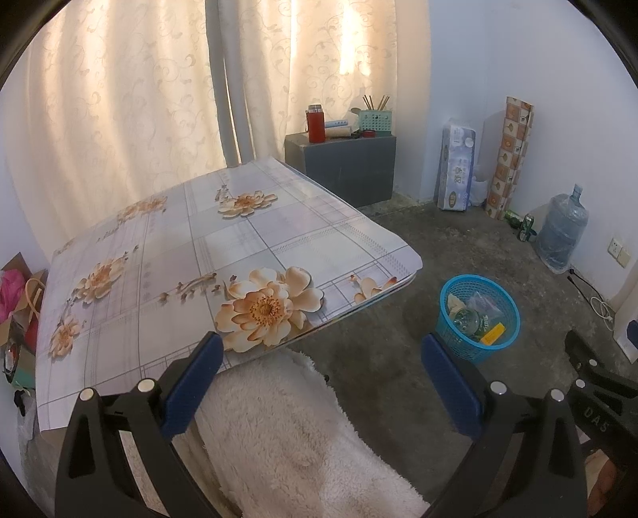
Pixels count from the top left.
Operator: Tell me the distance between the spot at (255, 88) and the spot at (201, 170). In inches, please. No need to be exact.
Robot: 19 inches
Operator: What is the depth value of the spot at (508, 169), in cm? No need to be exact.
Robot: 105 centimetres
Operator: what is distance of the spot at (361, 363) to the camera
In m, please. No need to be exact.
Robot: 0.68 metres
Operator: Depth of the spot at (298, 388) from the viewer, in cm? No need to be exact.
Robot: 20 centimetres
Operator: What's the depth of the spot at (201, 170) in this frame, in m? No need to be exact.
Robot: 1.06 metres
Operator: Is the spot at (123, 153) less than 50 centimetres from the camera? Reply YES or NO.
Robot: NO
